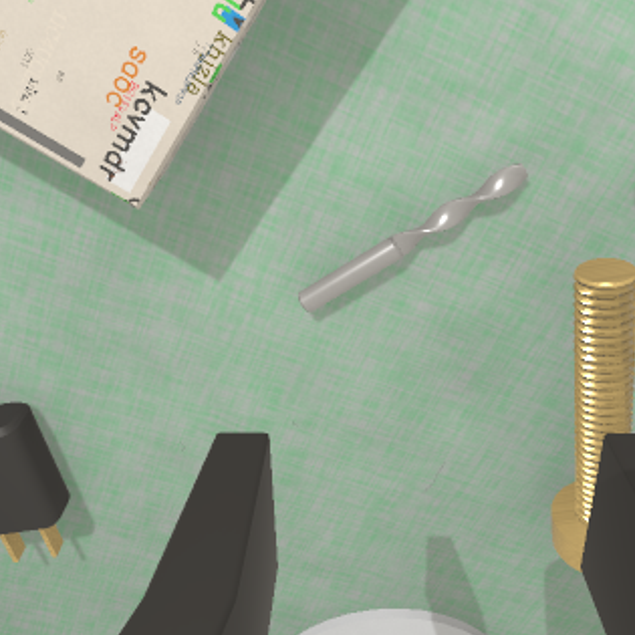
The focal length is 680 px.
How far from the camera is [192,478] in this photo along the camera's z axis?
225 mm

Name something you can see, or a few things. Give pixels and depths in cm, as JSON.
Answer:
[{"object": "bolt", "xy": [597, 388], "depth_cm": 18.0}]

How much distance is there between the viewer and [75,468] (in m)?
0.223

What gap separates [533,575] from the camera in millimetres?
246

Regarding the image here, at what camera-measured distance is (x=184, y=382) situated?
0.677 ft

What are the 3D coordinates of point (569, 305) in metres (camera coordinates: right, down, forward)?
(0.073, -0.004, 0.192)

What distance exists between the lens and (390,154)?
0.171 m

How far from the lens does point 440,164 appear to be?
0.173 meters

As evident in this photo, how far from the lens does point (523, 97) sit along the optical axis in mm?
164

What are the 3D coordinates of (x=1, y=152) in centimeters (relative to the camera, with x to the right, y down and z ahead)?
(-7.8, -4.1, 17.3)

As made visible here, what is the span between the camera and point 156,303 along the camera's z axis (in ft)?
0.635
